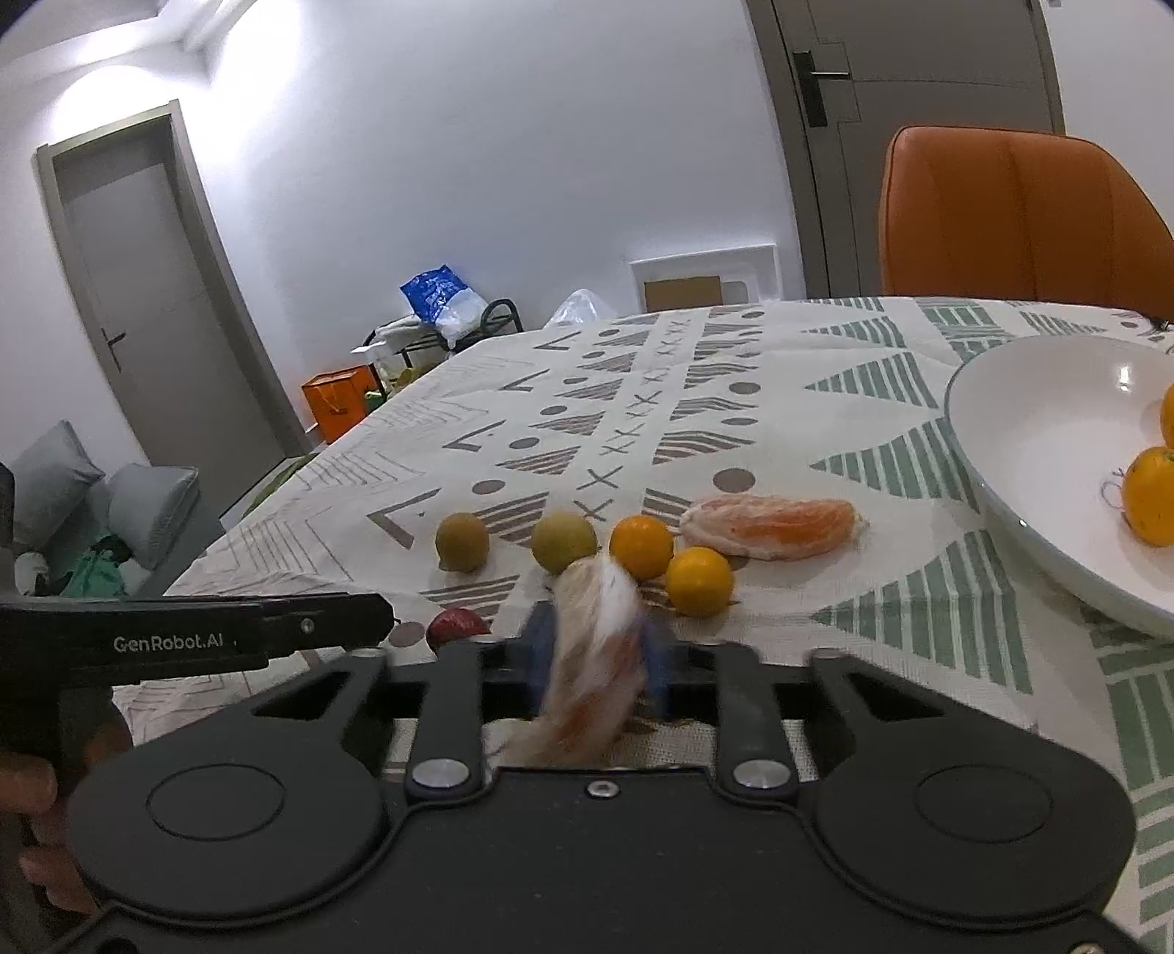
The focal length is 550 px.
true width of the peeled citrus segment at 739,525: 2.4cm.
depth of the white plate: 19.9cm.
